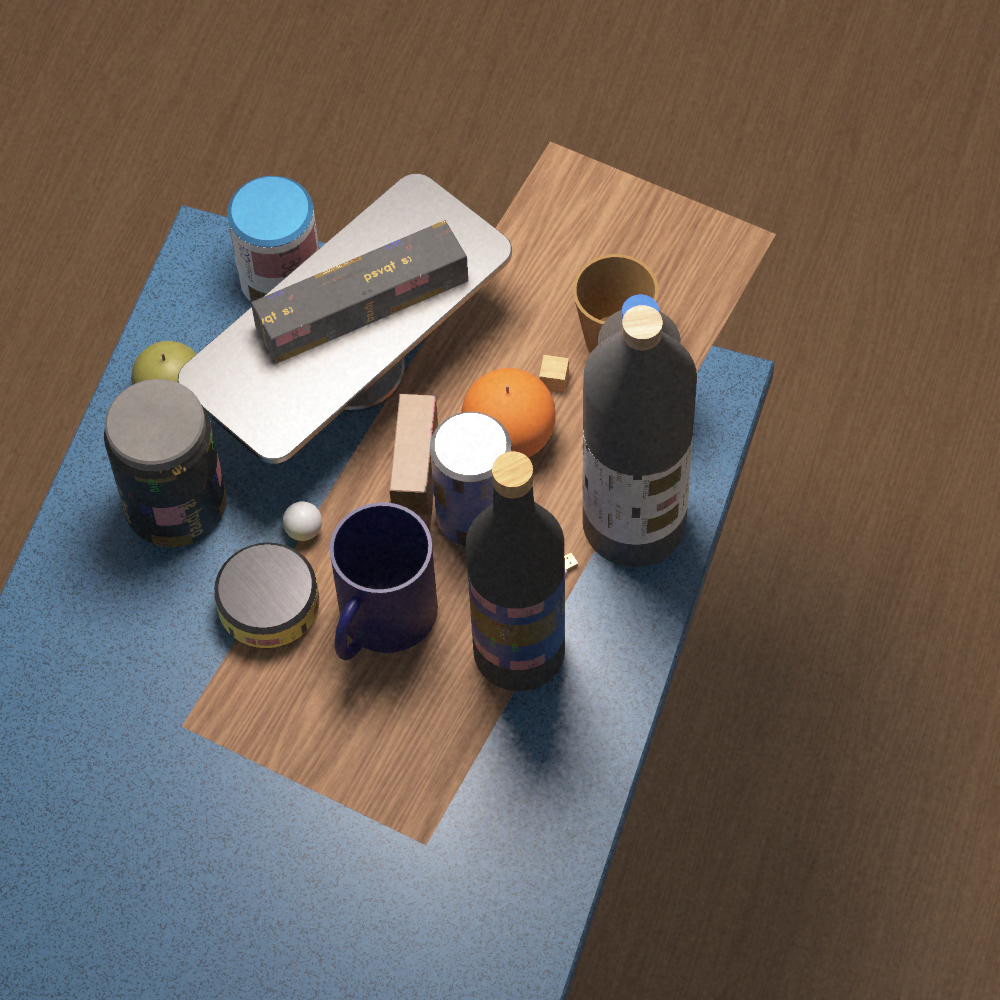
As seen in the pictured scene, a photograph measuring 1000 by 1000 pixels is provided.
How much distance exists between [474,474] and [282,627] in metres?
0.204

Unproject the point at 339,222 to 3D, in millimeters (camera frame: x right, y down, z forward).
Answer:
(-203, -351, 3529)

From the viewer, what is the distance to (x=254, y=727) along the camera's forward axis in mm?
2277

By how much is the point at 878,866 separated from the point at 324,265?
3.588ft

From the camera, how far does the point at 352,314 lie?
232.8 cm

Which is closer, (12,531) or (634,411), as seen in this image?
(634,411)

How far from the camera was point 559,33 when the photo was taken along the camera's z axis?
3.667m

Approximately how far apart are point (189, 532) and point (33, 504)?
3.436 feet

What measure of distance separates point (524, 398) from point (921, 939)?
1.010m

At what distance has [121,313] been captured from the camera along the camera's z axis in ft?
11.385

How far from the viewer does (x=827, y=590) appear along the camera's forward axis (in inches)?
128.37

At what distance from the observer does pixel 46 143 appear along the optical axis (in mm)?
3599

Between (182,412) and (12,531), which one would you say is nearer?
(182,412)

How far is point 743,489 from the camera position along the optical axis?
10.921 feet

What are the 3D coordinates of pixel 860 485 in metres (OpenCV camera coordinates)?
(0.430, -0.017, 3.328)

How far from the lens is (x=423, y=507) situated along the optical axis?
7.615 feet

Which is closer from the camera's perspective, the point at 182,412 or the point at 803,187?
the point at 182,412
